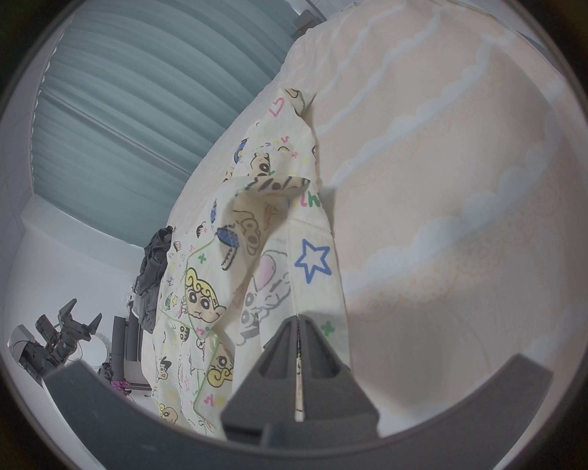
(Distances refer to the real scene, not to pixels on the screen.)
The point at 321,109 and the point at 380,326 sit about 0.227 m from each other.
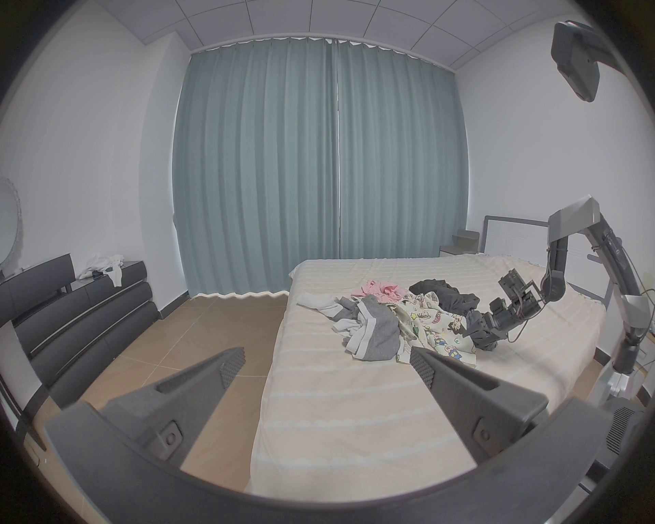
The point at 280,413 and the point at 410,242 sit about 1.941 m from each other.
